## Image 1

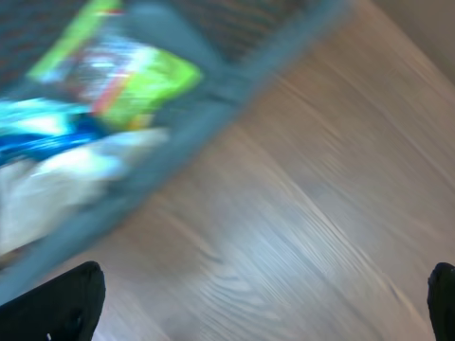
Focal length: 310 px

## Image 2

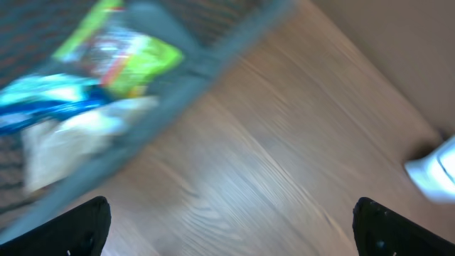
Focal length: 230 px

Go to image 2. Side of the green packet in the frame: left.
